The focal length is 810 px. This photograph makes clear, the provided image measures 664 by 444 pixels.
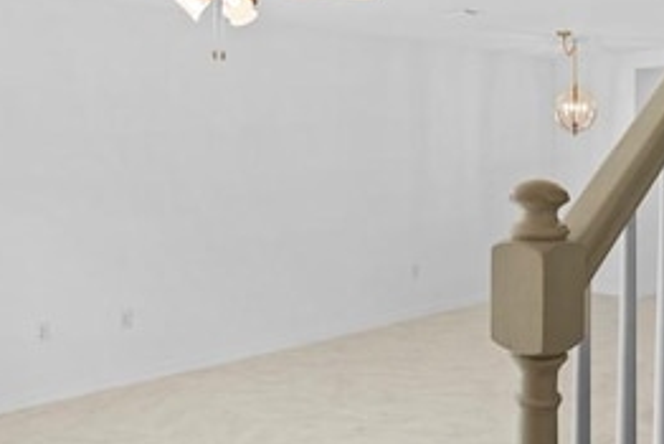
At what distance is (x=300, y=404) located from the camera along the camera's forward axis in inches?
196

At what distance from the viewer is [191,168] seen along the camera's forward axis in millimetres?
5873

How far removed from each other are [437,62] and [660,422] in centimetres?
603

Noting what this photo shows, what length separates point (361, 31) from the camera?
6450mm

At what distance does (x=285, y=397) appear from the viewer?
16.9ft

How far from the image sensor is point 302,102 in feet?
20.8

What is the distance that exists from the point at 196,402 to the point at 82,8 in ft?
8.15

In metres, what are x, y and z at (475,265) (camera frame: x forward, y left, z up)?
(7.49, -1.34, -0.40)

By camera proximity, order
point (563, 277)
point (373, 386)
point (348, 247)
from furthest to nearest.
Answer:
point (348, 247) → point (373, 386) → point (563, 277)

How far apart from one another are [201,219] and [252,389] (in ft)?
4.14

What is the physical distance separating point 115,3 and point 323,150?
73.6 inches

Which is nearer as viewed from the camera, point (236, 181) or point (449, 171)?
point (236, 181)

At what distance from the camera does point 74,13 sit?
17.5 feet

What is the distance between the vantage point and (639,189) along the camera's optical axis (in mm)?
1050

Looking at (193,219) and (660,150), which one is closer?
(660,150)

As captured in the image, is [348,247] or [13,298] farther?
[348,247]

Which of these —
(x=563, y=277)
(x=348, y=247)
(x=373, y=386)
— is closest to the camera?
(x=563, y=277)

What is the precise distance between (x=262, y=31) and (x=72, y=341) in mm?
2398

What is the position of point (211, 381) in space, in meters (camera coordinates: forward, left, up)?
(5.64, 0.72, -1.00)

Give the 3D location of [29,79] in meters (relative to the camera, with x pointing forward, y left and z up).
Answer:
(5.22, 1.73, 0.86)

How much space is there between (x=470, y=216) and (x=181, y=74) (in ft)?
9.69

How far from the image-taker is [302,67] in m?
6.30

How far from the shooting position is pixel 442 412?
4.62 m
